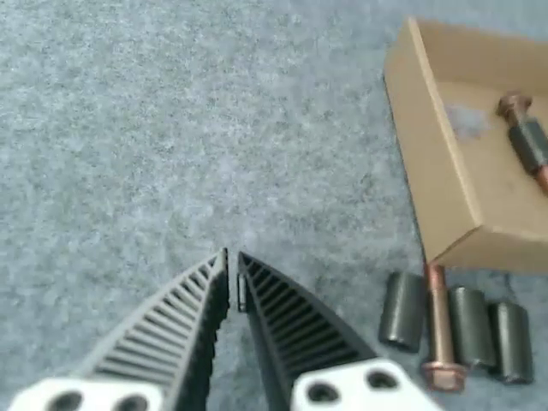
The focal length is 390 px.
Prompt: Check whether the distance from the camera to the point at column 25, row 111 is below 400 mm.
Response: Yep

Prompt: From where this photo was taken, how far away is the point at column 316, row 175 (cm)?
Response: Around 20 cm

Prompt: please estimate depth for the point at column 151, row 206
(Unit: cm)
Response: Around 18 cm

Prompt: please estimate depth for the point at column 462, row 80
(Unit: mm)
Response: Around 262 mm

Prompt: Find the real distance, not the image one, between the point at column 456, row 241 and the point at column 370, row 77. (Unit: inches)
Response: Around 5 in

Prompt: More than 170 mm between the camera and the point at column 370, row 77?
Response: Yep

